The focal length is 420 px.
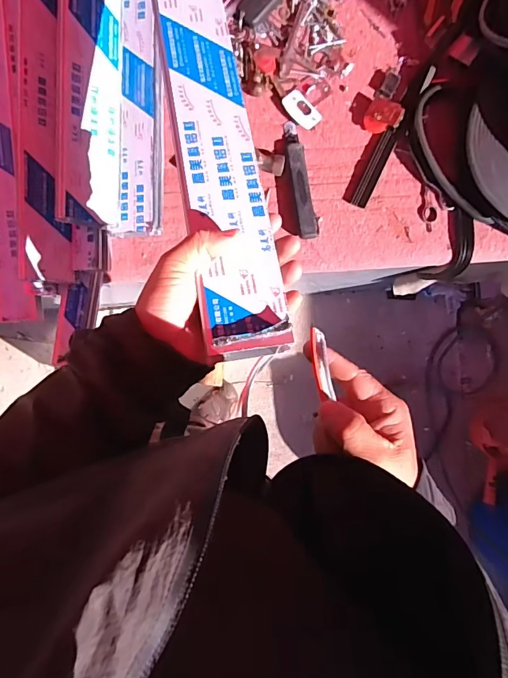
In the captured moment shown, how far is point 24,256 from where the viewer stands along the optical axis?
526mm

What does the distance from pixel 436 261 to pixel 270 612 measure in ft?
1.81

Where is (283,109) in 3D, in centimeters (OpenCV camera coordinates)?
(4.2, -33.1, 61.2)

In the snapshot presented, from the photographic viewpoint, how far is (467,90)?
594 millimetres

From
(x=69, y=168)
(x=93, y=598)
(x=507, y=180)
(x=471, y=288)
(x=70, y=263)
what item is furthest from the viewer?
(x=471, y=288)

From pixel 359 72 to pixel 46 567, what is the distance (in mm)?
702

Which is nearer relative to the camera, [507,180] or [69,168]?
[69,168]

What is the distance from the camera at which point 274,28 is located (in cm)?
60.9

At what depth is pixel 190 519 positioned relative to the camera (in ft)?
0.52

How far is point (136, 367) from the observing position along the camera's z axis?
0.31 metres

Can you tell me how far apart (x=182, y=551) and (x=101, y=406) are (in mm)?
167

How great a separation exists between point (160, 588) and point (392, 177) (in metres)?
0.63

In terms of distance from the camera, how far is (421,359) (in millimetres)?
1388

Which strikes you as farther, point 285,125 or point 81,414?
point 285,125

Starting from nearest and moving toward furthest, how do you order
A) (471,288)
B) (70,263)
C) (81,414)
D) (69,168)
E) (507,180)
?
(81,414) < (69,168) < (70,263) < (507,180) < (471,288)

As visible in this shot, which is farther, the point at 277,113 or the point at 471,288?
the point at 471,288

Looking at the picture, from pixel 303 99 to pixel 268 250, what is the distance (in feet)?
1.31

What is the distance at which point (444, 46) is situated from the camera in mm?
621

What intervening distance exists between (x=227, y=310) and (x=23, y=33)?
483 mm

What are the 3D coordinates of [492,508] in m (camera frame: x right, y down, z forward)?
(0.714, 0.509, 1.272)

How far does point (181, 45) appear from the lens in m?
0.38

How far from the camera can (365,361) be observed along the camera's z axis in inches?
54.15

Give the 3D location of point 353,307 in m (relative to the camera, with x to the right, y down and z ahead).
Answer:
(0.317, -0.100, 1.356)
